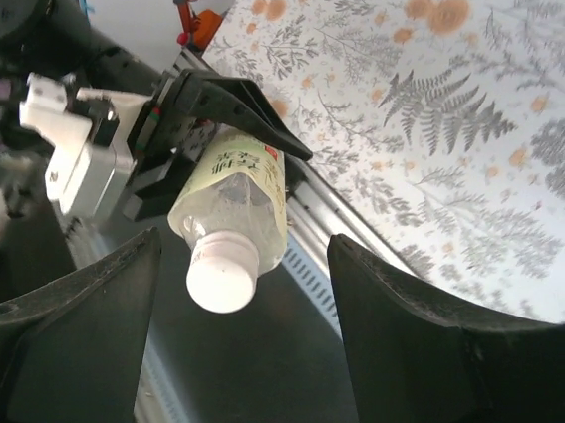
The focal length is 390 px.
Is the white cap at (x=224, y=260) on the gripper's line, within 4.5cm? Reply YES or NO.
YES

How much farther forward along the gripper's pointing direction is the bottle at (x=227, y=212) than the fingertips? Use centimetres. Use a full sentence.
In the pointing direction, the distance still to close between the jaws and the bottle at (x=227, y=212) is 3.4cm.

